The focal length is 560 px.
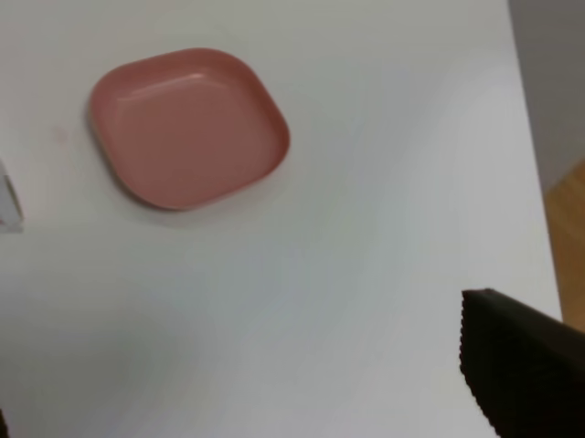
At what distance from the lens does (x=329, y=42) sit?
0.515 m

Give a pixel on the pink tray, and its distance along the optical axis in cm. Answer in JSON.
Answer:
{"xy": [186, 128], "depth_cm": 44.4}

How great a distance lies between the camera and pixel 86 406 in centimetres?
33.9

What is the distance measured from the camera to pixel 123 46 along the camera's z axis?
48.2 centimetres

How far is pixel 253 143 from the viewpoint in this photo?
1.461 ft

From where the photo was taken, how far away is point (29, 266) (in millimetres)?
376

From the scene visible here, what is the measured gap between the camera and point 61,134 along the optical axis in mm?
429

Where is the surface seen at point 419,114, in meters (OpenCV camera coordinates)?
(0.108, -0.091, 0.483)

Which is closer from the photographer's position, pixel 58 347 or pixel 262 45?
pixel 58 347

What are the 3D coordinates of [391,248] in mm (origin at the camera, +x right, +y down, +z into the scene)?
(72, 22, 413)

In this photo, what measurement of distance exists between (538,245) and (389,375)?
0.529 feet

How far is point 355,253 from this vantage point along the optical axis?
16.04 inches

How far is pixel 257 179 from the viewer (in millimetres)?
424

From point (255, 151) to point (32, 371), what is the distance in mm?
219

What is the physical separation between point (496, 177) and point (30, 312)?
14.21 inches

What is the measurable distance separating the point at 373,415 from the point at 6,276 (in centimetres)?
25.6
